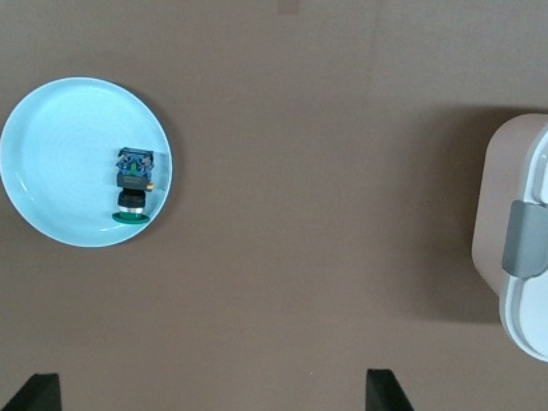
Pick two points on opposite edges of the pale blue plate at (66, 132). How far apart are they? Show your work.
Actual size: about 18.4 cm
Opposite edges: (85, 78), (85, 246)
Size in the image = 246 - 78 = 168 px
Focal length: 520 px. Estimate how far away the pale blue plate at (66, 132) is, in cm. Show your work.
Depth = focal length * actual size / size in the image = 520 * 18.4 / 168 = 57.0 cm
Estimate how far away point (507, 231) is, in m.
0.43
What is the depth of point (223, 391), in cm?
63.6
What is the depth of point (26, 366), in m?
0.63
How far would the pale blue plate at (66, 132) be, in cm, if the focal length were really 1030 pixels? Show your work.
Depth = focal length * actual size / size in the image = 1030 * 18.4 / 168 = 112.8 cm
